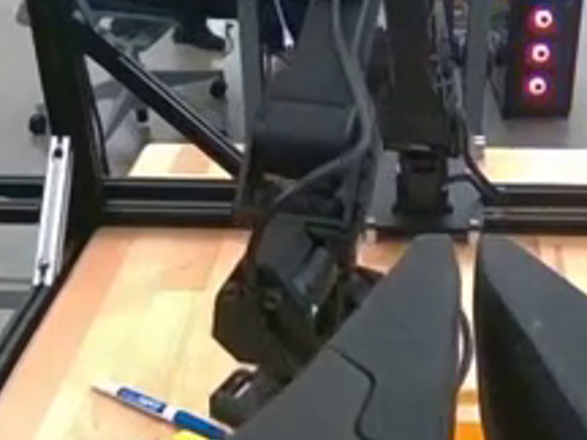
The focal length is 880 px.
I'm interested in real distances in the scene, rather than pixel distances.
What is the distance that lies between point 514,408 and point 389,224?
81.3cm

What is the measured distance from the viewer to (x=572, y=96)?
8.842ft

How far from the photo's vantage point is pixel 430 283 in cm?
9.1

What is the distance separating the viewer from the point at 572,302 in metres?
0.083

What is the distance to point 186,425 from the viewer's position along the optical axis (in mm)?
693

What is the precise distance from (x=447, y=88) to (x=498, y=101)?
1.972m

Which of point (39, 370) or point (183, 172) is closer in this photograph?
point (39, 370)

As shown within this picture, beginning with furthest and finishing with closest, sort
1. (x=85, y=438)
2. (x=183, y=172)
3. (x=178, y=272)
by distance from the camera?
1. (x=183, y=172)
2. (x=178, y=272)
3. (x=85, y=438)

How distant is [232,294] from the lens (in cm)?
53.4

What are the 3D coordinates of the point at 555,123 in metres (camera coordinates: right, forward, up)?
(0.819, 2.678, 0.299)

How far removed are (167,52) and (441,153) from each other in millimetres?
2020

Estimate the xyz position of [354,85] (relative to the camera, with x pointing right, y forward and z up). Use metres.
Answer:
(0.039, 0.549, 0.084)

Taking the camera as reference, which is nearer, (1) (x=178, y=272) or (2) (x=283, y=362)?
(2) (x=283, y=362)

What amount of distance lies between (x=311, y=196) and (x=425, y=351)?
1.532 feet

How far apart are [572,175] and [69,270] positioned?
541 millimetres

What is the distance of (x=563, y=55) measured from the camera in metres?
2.637

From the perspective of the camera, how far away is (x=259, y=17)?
2.099 m

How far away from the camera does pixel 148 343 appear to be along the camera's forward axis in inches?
30.92

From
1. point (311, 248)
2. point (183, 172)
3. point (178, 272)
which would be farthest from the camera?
point (183, 172)

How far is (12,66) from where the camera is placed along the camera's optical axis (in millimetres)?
3311

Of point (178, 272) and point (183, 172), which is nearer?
point (178, 272)

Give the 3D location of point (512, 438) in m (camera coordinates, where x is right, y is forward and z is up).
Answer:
(0.022, 0.088, -0.022)

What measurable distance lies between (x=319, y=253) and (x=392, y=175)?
1.377ft
